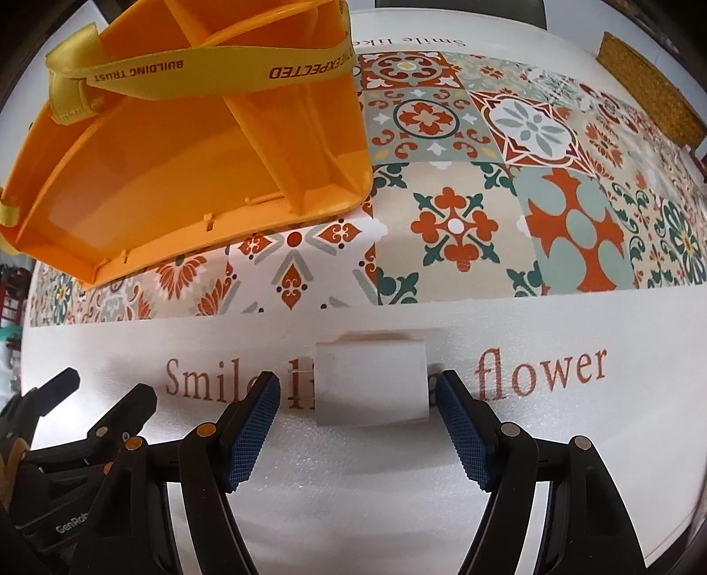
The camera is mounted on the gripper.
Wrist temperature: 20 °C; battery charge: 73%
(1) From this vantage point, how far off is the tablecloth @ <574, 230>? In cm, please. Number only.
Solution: 12.8
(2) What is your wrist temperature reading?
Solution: My wrist temperature reads 20 °C.
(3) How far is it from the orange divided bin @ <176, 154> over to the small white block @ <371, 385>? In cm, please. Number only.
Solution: 13.5
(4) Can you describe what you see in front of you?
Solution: A table surface is decorated with colourful floral tile patterns and a white border with printed lettering. An orange plastic container with a yellow ribbon across it is at the upper left, and a small white block-like object lies near the gripper's dark fingers.
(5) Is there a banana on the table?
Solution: No, there isn't.
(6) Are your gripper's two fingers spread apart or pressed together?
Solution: The two fingers are spread apart.
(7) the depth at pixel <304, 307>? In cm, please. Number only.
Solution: 14.0
